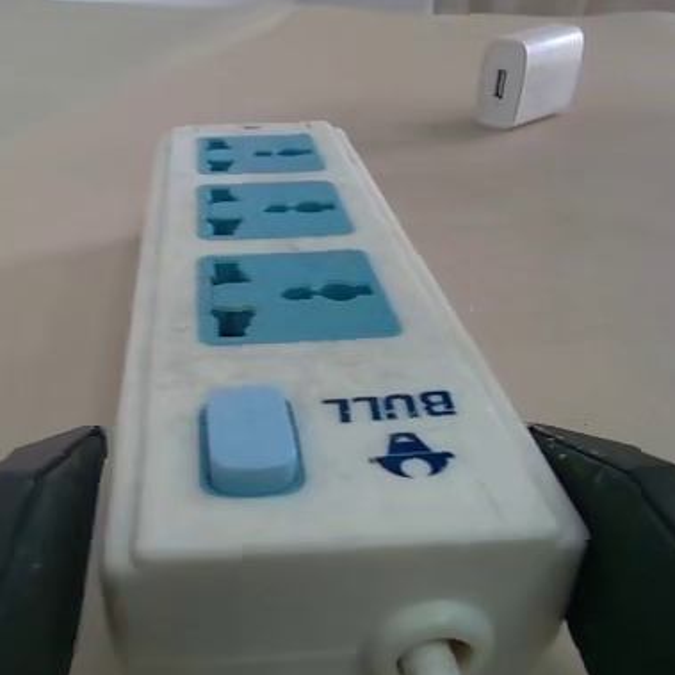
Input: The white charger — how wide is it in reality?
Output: 1.7 inches
